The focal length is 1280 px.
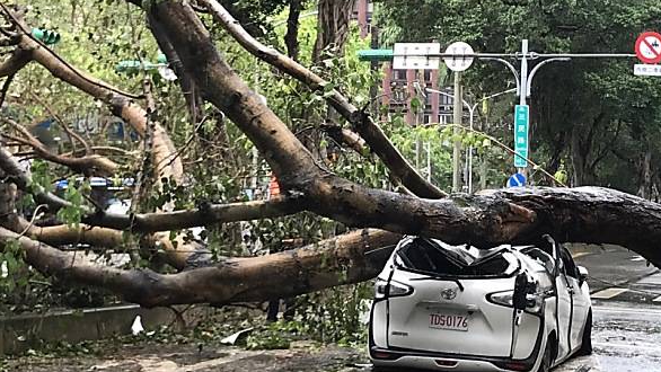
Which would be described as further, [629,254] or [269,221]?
[629,254]

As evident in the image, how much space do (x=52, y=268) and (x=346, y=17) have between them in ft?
33.8

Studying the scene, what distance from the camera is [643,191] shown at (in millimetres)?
57440

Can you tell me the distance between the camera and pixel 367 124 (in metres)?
12.1

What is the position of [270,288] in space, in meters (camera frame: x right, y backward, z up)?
(-0.60, -12.89, -1.02)

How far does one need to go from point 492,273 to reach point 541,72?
113 feet

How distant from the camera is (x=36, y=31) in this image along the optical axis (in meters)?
19.7

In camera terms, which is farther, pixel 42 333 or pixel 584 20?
pixel 584 20

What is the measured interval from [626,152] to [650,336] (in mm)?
39399

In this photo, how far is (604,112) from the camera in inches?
1841

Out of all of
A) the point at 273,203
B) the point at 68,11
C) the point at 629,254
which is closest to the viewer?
the point at 273,203

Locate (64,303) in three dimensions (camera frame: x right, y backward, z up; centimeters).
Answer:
(-317, -1564, -141)

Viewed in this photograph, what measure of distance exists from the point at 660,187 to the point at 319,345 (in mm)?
55324

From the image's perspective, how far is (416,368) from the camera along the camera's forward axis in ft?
42.6

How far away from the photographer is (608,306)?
22195mm

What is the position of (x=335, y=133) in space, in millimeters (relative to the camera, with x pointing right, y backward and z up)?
(50, -12439, 509)

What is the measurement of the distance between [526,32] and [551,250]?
29451 millimetres

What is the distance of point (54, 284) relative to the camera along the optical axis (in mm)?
14921

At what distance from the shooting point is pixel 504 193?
1214 centimetres

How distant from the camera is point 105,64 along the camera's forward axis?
55.0 ft

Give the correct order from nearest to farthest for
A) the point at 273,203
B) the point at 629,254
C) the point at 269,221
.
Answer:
the point at 273,203 → the point at 269,221 → the point at 629,254

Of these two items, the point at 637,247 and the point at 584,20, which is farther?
the point at 584,20

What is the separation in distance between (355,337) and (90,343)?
313 cm
